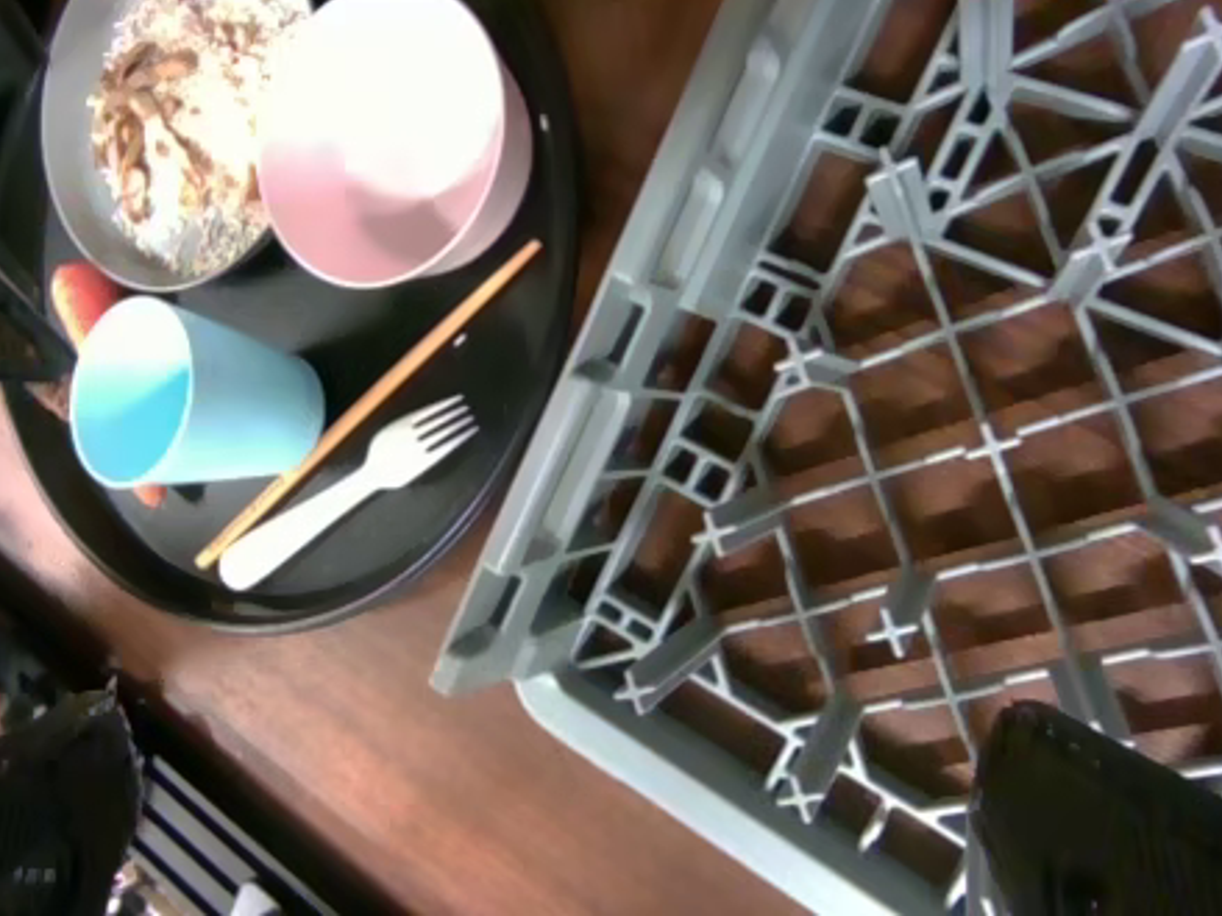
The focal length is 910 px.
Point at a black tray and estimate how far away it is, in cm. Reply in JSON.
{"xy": [349, 329], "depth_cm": 42.4}
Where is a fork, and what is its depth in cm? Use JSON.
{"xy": [421, 438], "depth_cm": 39.6}
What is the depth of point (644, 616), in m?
0.35
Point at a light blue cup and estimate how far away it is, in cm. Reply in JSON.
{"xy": [199, 410], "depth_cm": 34.5}
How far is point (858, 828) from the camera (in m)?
0.32
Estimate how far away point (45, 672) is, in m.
0.49
